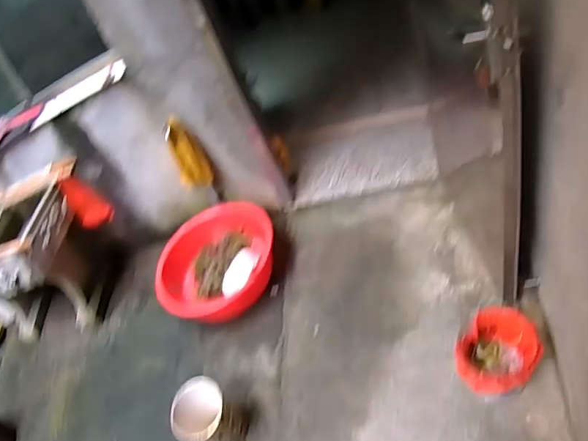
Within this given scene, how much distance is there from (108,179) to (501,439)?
204.0 centimetres

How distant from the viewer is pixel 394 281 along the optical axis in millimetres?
1751

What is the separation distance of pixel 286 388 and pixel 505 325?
83.6 cm

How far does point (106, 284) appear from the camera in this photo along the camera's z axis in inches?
91.68

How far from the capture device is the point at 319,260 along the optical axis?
6.423 ft

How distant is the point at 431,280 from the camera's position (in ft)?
5.534

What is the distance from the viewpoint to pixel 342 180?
2220mm

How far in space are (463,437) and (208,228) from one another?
1.491m

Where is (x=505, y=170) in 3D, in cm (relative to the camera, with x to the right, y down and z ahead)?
(54.4, -14.6, 108.5)

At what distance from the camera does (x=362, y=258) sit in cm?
190.1

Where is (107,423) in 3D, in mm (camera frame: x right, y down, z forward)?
(-919, 889, 1833)

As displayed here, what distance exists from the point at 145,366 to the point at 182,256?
1.828ft

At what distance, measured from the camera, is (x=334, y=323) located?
1709 millimetres

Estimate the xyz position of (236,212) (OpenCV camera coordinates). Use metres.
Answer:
(-0.281, -0.044, 2.176)

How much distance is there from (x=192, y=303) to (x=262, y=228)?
460mm

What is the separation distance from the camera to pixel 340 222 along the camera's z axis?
6.728 feet

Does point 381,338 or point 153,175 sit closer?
point 381,338

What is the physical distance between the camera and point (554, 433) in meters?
1.072

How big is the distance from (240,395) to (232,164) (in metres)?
1.029
